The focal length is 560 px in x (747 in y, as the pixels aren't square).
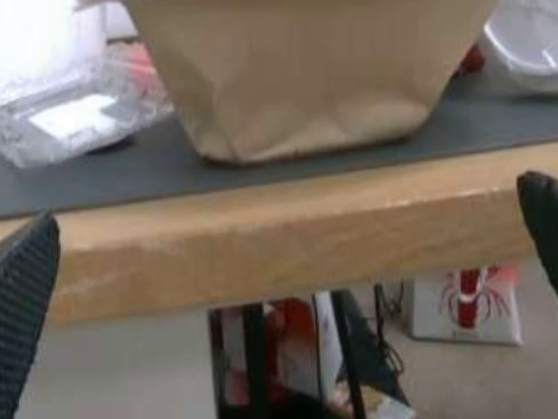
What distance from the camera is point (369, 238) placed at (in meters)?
0.187

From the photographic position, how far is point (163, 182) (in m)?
0.220

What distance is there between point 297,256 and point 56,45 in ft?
1.079

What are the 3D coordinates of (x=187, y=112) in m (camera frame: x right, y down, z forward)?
(-0.037, -0.029, 0.225)

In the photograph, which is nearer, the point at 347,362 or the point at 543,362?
the point at 347,362

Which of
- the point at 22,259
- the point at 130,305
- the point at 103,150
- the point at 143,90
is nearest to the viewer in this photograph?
the point at 22,259

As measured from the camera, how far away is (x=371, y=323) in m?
1.587

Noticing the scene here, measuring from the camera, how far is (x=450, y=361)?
150.4 centimetres

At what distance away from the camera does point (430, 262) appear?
192mm

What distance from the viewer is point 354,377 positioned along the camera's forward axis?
110.3 centimetres

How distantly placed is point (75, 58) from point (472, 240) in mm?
366

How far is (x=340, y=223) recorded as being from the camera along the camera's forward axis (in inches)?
7.25

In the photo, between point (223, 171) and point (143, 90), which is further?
point (143, 90)

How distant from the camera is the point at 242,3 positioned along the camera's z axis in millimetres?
186

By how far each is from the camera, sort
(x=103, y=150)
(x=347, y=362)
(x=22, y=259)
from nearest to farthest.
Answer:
(x=22, y=259) → (x=103, y=150) → (x=347, y=362)

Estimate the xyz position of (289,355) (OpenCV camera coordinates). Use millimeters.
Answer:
(23, 229, 1178)

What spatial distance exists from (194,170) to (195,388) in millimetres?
729

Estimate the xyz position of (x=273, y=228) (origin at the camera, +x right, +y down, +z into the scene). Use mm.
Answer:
(-1, 5, 181)

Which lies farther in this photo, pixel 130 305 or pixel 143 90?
pixel 143 90

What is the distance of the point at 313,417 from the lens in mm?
1214

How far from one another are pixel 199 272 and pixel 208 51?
6.0cm

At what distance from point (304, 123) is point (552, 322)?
1.611 metres

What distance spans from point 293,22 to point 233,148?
4.9cm
